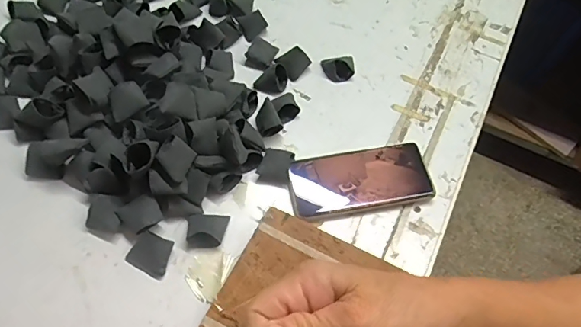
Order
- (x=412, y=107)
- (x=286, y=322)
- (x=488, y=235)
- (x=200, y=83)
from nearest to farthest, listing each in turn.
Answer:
(x=286, y=322), (x=200, y=83), (x=412, y=107), (x=488, y=235)

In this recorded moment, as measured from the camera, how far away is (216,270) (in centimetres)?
44.9

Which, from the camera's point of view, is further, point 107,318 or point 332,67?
point 332,67

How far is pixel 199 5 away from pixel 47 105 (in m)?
0.261

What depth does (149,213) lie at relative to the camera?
0.450 metres

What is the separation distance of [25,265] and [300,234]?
279 millimetres

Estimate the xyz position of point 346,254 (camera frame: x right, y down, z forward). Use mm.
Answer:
(59, 95, 454)

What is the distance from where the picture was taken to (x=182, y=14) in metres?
0.616

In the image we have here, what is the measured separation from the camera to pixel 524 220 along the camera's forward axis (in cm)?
132.1

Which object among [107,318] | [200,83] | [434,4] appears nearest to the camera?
[107,318]

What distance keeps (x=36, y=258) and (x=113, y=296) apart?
91 millimetres

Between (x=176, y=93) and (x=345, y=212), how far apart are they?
224 mm

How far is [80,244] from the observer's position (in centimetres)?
45.6

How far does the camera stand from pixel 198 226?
45.7 cm

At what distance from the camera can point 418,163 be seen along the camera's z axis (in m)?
0.508

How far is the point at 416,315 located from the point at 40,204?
1.374ft

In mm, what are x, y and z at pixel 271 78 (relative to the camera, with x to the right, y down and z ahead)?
(-25, -109, 560)

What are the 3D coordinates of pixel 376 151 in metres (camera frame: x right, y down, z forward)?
(0.102, -0.015, 0.517)

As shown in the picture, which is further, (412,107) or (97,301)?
(412,107)

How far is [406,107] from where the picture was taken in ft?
1.869

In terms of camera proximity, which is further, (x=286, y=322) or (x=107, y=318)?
(x=107, y=318)

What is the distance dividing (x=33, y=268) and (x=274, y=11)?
1.502ft

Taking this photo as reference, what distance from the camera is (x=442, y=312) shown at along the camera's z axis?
0.771 feet
